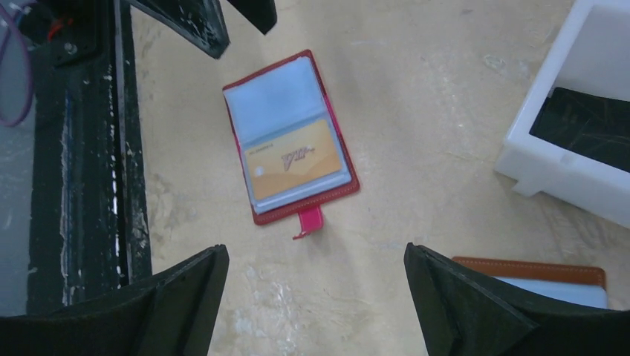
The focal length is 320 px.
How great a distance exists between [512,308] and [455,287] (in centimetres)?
2.5

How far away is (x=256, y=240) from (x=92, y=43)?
1.123ft

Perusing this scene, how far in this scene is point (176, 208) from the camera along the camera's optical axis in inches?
13.11

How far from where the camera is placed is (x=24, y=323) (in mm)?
47

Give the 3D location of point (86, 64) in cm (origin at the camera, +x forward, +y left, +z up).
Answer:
(40.9, 30.0, 15.0)

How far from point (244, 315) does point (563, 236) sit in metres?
0.270

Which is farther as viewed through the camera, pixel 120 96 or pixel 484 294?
pixel 120 96

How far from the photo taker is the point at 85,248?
1.121ft

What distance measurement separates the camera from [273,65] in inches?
13.35

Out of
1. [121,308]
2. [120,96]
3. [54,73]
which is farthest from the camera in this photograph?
[54,73]

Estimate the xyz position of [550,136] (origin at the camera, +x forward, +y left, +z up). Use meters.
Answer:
(0.259, -0.186, 0.037)

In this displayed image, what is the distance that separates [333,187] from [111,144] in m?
0.272

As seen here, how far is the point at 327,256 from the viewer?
28.4 cm

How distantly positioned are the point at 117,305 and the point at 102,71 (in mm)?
436

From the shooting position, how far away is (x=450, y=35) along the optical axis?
0.307 meters

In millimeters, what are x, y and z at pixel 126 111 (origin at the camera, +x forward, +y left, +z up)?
(382, 232, 84)

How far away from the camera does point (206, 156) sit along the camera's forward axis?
1.111ft

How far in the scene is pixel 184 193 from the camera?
1.097 ft

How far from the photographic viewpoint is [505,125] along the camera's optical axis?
275 millimetres

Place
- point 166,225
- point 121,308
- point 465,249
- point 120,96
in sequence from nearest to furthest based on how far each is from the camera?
point 121,308 → point 465,249 → point 166,225 → point 120,96

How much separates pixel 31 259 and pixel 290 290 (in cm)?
29.8

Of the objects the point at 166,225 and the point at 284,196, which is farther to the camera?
the point at 166,225

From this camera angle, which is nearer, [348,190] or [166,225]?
[348,190]
